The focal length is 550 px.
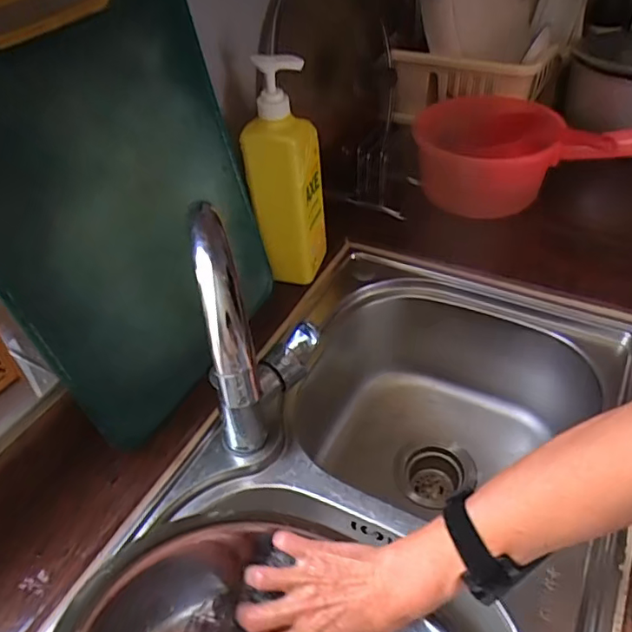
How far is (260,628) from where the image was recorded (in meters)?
0.42

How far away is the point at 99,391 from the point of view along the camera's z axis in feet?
1.67

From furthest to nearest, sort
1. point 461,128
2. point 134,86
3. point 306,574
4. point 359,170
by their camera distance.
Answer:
point 461,128
point 359,170
point 134,86
point 306,574

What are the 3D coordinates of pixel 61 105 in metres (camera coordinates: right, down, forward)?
(-0.203, -0.168, 0.434)

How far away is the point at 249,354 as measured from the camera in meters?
0.30

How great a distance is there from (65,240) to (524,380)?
24.04 inches

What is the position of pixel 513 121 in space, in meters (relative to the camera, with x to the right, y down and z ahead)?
(0.335, -0.330, 0.925)

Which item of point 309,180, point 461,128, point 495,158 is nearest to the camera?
point 309,180

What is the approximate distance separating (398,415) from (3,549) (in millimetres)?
543

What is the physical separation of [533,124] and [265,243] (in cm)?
43.3

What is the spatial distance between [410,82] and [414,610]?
2.749ft

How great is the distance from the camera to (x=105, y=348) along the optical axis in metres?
0.51

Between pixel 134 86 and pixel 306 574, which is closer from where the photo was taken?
pixel 306 574

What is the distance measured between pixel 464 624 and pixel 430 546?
0.450 ft

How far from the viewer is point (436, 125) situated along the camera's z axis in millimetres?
979

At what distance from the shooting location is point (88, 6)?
434mm

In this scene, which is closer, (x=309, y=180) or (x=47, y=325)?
(x=47, y=325)

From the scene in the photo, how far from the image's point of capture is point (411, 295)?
774 millimetres

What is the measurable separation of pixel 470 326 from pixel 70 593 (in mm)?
572

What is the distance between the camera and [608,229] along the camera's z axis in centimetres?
105.9

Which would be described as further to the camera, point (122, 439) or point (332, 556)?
point (122, 439)

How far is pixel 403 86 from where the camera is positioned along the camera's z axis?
0.97m

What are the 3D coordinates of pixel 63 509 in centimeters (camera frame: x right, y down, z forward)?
(-24.6, 18.8, 53.1)
